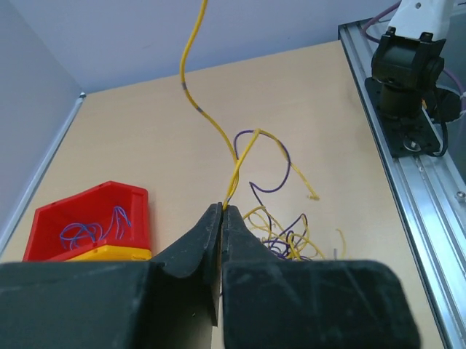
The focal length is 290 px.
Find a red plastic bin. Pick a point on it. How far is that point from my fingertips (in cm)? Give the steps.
Where the fingertips would meet: at (223, 209), depth ≈ 14.9 cm
Red plastic bin: at (91, 206), depth ≈ 49.4 cm
Ahead = object depth - fingertip depth = 49.4 - 14.9 = 34.5 cm
Right of the fingertips ≈ -24.5 cm
Down from the fingertips ≈ 3.3 cm
Straight-line distance = √(ahead² + right² + down²) = √(34.5² + (-24.5)² + 3.3²) = 42.4 cm
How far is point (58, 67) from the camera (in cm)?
77.4
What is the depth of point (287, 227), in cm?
43.0
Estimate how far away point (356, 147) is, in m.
0.48
